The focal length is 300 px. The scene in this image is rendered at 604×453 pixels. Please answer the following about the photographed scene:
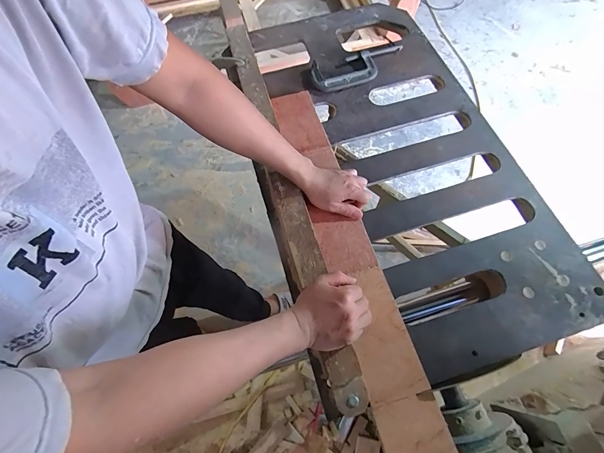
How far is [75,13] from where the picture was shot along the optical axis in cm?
23.5

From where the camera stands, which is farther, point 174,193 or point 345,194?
point 174,193

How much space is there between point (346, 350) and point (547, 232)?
1.391 feet

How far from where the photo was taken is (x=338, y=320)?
0.392 meters

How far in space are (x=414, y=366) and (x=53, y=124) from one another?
1.642 ft

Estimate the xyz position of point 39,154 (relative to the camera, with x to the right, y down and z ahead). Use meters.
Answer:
(-0.201, -0.055, 0.231)

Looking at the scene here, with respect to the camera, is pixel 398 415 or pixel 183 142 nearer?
pixel 398 415

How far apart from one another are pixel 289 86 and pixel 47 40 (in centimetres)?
53.6

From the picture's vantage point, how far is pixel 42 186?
25.1 cm

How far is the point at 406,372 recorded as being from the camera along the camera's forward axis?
435 millimetres

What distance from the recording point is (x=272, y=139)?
451mm

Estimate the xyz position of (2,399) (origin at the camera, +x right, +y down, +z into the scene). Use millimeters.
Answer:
(-183, 106, 184)

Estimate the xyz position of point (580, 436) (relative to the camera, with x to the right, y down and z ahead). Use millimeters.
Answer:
(386, 292, 418)

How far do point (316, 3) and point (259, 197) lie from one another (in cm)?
153.7

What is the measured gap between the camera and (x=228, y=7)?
0.686 m

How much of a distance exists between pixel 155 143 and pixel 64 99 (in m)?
1.503

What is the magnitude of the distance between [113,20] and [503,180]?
638 millimetres

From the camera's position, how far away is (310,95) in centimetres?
66.0

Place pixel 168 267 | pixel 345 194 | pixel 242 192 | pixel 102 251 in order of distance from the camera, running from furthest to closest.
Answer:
pixel 242 192 > pixel 168 267 > pixel 345 194 > pixel 102 251

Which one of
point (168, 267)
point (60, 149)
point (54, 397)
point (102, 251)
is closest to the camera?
point (54, 397)

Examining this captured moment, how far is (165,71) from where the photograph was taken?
1.084 feet

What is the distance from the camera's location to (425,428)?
40.9 centimetres

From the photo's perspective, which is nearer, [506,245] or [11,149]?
[11,149]
